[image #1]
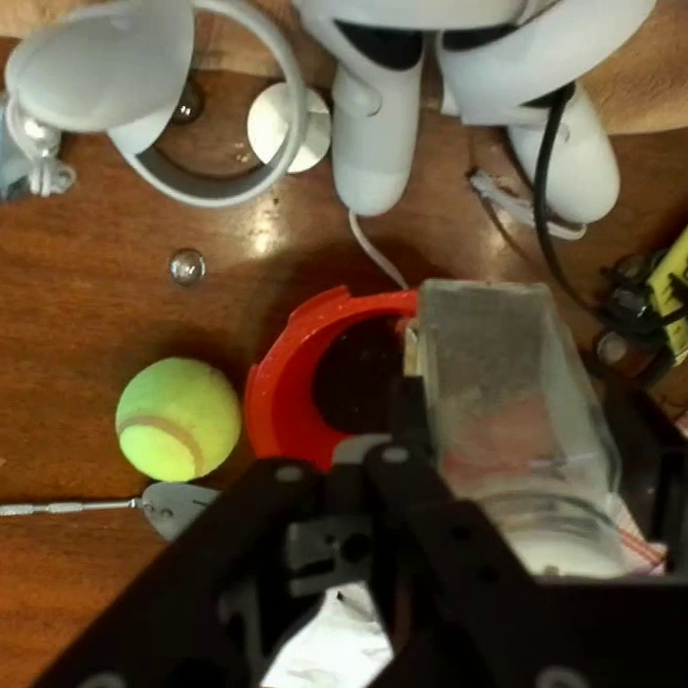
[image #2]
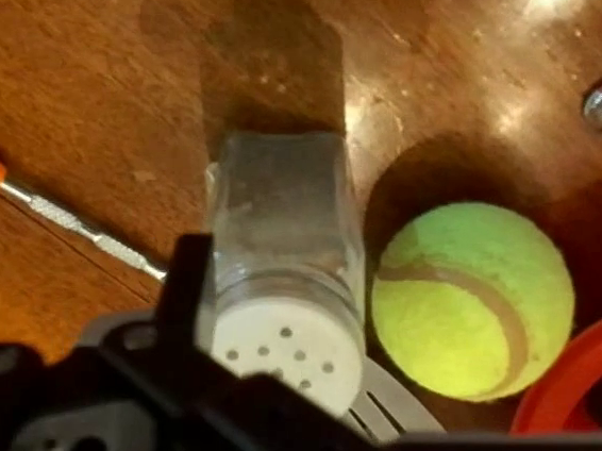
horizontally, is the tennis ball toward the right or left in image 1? left
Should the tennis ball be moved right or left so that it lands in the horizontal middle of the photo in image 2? left
